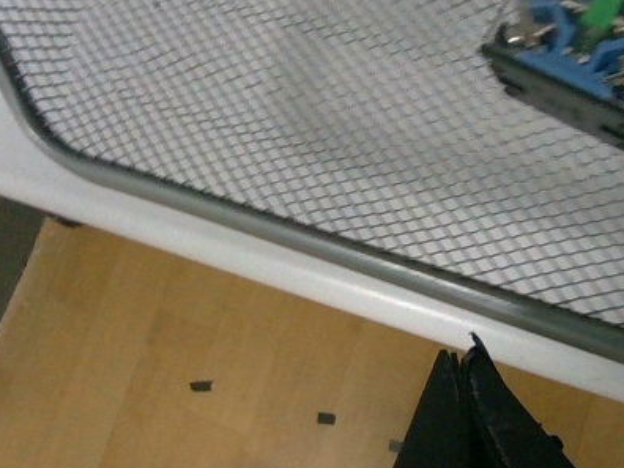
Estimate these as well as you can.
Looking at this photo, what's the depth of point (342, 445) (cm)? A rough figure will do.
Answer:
105 centimetres
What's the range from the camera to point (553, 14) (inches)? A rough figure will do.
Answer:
5 inches
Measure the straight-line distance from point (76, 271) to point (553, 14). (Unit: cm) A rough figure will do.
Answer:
130 centimetres
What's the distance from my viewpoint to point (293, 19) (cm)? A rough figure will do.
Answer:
25 centimetres
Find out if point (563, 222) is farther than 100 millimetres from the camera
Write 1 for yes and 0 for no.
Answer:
1
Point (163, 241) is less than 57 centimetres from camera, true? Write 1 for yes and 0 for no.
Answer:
1
